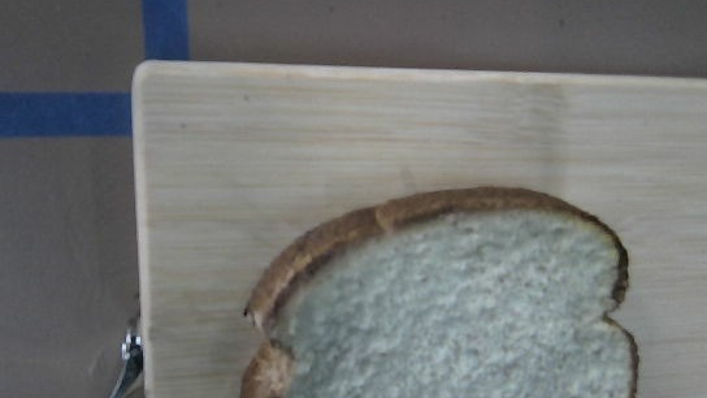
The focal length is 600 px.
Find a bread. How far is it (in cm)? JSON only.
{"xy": [445, 351], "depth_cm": 14.8}
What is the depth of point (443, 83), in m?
0.141
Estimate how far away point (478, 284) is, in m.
0.143
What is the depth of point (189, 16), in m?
0.136
